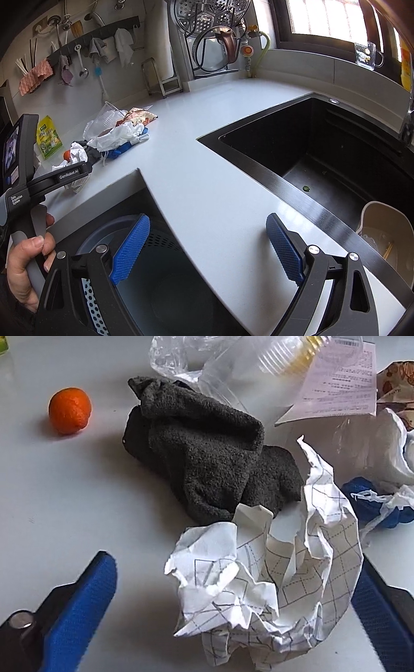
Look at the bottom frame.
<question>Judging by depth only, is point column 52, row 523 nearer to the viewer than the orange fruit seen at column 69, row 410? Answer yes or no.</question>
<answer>Yes.</answer>
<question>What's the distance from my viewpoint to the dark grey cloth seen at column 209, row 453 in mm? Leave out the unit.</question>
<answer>149</answer>
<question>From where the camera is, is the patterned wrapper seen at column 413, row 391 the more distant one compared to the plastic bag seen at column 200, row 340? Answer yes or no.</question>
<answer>No.</answer>
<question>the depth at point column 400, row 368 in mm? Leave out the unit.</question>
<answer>160</answer>
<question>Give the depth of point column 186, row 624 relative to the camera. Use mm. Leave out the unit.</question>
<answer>75</answer>
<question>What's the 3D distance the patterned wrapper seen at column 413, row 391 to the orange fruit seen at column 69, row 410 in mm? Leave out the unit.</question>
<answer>224</answer>
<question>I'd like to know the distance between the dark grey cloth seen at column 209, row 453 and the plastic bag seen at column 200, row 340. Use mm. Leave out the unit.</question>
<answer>128</answer>
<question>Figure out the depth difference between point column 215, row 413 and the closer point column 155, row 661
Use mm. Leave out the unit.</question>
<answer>38</answer>
